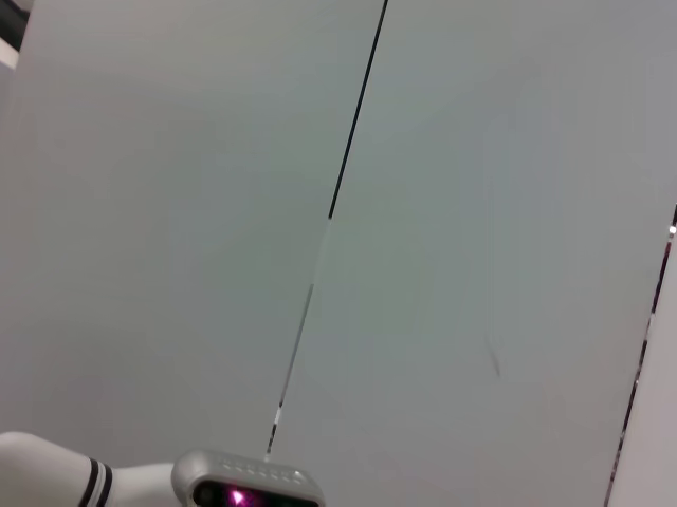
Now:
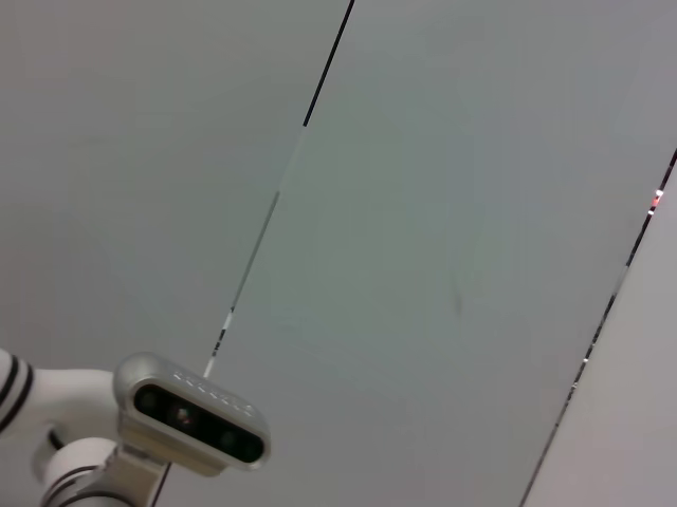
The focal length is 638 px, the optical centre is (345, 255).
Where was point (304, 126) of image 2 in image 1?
[327, 223]
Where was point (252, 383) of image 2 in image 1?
[308, 471]
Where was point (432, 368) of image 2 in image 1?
[479, 435]
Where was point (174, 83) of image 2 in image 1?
[208, 202]
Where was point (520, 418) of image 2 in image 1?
[575, 476]
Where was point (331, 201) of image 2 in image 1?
[360, 287]
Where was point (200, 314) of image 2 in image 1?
[252, 409]
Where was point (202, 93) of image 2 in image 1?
[233, 207]
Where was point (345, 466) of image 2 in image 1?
out of view
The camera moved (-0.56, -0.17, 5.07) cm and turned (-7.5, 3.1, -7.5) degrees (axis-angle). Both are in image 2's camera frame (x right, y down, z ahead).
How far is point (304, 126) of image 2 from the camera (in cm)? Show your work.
Same point in image 1: (327, 223)
Lens distortion: small
With the camera's turn undone = (327, 223) rotated by (7.5, -3.1, 7.5) degrees = (302, 134)
Disparity in y = 134 - 126 = 8 px, too small to triangulate
Depth by eye ≈ 67.2 cm
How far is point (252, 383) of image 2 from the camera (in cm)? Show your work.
Same point in image 1: (308, 471)
Lens distortion: small
With the camera's turn undone = (308, 471) rotated by (7.5, -3.1, 7.5) degrees = (253, 374)
Disparity in y = 374 - 383 = -9 px, too small to triangulate
Depth by eye ≈ 70.8 cm
